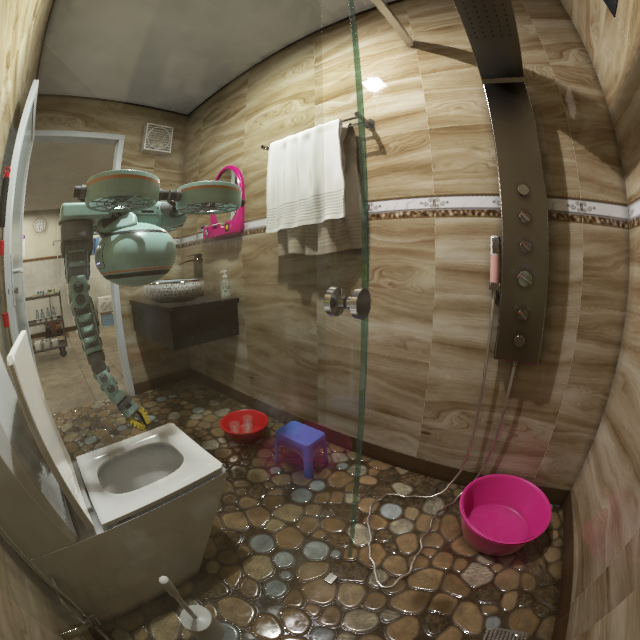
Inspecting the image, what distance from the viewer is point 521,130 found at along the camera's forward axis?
27.46 inches

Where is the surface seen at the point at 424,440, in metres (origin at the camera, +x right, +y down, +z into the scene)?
(0.491, 0.566, 1.213)

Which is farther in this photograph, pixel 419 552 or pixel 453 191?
pixel 453 191

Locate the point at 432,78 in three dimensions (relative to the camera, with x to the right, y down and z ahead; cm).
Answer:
(49.3, -105.8, 88.2)

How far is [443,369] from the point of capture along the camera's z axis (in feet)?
3.675

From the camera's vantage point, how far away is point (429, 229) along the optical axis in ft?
3.489

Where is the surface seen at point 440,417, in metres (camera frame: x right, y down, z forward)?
(0.534, 0.432, 1.153)

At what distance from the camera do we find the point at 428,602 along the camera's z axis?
559 millimetres

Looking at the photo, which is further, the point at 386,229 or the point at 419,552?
the point at 386,229

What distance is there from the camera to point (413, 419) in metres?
1.236

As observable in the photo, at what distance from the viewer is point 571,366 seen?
0.784 meters

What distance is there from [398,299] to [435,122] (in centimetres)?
79.4

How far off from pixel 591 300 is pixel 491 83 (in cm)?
89.8

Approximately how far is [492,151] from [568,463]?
131.5cm

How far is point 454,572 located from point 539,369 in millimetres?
817

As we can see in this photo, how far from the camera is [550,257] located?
2.595 ft

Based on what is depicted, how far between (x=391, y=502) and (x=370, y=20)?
7.986 ft

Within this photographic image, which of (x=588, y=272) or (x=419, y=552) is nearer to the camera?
(x=588, y=272)

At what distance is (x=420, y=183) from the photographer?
1044 mm

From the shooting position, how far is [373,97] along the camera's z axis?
1066mm

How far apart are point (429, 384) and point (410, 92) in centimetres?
131.1
